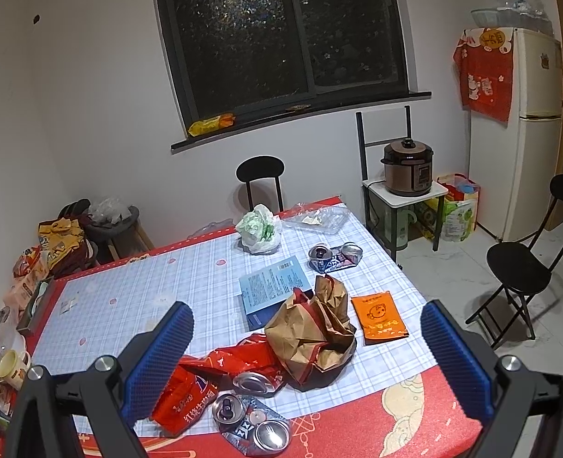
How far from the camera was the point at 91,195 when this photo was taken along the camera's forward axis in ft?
4.703

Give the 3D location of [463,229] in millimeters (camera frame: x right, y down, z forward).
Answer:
(1190, 9, 1601)

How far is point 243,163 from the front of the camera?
1402 mm

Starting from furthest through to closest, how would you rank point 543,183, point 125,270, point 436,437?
point 543,183, point 125,270, point 436,437

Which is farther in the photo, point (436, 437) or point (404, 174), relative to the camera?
point (404, 174)

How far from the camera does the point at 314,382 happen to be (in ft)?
1.348

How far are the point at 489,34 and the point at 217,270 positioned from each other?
1.796m

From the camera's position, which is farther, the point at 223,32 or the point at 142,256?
the point at 223,32

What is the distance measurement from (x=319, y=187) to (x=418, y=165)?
2.051 ft

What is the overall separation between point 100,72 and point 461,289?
231.6 cm

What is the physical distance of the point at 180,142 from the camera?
142.7cm

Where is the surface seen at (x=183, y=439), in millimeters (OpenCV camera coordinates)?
(-169, 341, 352)

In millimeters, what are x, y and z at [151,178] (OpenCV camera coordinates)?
(-744, -280, 1479)

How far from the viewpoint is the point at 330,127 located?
153.8 centimetres

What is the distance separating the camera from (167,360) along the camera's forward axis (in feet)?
0.292

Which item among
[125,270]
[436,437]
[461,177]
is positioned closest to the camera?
[436,437]

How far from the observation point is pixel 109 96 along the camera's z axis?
1.224 meters

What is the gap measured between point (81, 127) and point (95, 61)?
38.4cm

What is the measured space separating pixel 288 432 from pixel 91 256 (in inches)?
46.64

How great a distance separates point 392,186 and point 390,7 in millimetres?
1200

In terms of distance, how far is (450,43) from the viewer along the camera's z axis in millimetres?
1320

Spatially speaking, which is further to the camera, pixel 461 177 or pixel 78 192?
pixel 461 177

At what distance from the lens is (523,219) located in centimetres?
134.7
